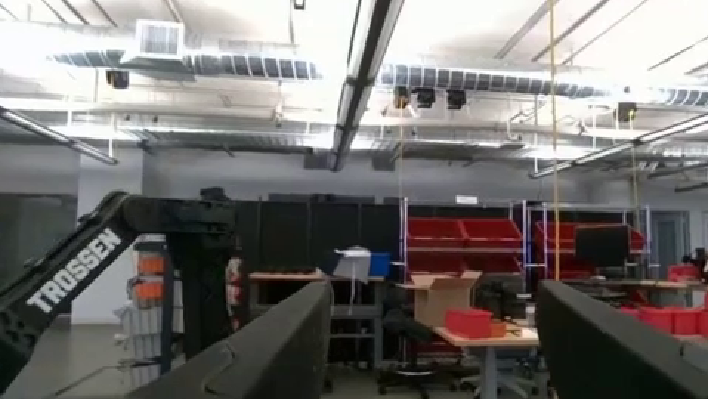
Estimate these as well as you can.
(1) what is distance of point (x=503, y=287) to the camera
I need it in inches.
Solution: Estimated at 110.1 inches.
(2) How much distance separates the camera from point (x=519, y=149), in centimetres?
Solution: About 509.0 centimetres.
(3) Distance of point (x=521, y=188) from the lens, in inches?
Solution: 203.4 inches from the camera.
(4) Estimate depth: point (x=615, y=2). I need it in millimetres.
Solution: Maybe 3236 millimetres.
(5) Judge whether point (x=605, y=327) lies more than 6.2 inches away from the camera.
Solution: Nope.
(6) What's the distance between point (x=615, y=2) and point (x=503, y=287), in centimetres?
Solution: Roughly 216.9 centimetres.
